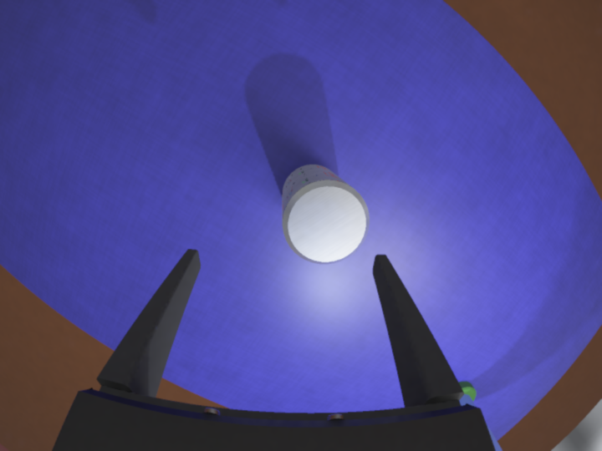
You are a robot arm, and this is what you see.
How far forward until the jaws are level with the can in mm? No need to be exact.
67 mm

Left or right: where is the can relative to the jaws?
Right

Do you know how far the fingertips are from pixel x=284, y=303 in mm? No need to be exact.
235 mm

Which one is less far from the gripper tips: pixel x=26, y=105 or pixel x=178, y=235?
Pixel x=178, y=235

